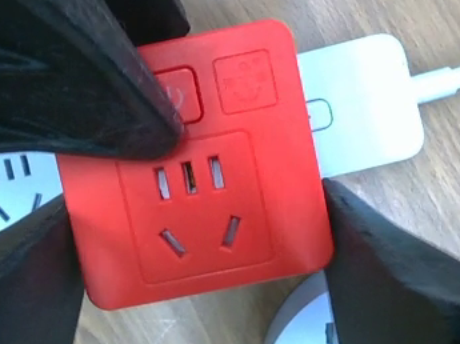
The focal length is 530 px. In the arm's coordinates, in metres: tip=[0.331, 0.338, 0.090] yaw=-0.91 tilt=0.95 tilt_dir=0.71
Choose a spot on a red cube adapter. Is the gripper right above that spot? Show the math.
Red cube adapter: pixel (224, 214)
Spot straight below the gripper: (206, 195)
Offset right in the picture ≈ 0.007 m
Offset up in the picture ≈ -0.003 m
Picture right, in the arm's axes = (cos(yaw), sin(yaw)) = (cos(-0.91), sin(-0.91)) = (0.614, -0.790)
Picture up, in the arm's axes = (-sin(yaw), cos(yaw)) = (0.790, 0.614)
Move = offset right * picture right + offset up * picture up = 0.007 * (0.614, -0.790) + (-0.003) * (0.790, 0.614) = (0.002, -0.007) m
Target = tip + move = (0.331, 0.338) + (0.002, -0.007) = (0.333, 0.331) m
Length of the move = sqrt(0.002^2 + (-0.007)^2) = 0.007 m
Lined up (within 0.02 m)? 0.007 < 0.02, so yes
